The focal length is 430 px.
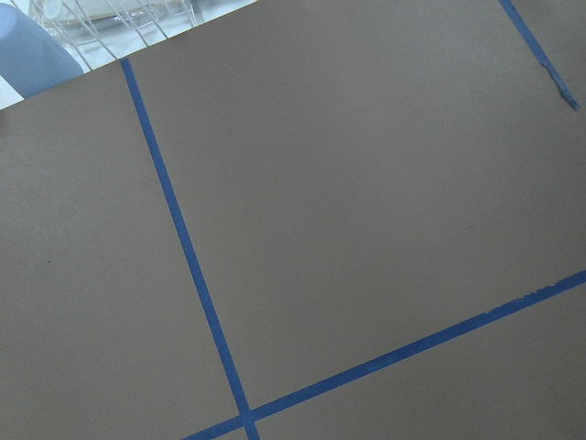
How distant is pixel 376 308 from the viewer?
15.49 inches

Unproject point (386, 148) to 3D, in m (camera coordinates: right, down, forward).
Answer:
(0.093, -0.074, 0.426)

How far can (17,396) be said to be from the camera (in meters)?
0.408

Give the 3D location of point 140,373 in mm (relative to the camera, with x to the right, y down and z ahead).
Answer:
(-144, 142, 401)

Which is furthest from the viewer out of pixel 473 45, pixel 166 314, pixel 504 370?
pixel 473 45

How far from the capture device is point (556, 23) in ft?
1.437

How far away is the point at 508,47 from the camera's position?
17.22 inches

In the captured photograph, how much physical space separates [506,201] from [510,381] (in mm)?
163

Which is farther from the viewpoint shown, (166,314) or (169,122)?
(169,122)

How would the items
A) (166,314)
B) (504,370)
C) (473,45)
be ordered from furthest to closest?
(473,45)
(166,314)
(504,370)

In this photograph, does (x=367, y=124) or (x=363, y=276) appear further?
(x=367, y=124)

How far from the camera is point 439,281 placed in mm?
393

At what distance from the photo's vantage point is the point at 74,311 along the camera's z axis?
0.421 meters

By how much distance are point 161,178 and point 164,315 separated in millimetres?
140

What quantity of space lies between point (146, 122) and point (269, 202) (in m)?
0.164

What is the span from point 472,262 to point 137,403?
0.337 m

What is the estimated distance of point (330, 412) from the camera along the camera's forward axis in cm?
37.8

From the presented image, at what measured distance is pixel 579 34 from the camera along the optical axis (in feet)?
1.421

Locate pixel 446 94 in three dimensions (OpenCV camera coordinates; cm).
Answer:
(15.5, -13.0, 43.3)

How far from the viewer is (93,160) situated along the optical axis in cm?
45.5

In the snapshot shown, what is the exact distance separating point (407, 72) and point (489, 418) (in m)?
0.336

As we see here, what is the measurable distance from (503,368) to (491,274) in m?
0.082

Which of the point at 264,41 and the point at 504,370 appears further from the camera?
the point at 264,41
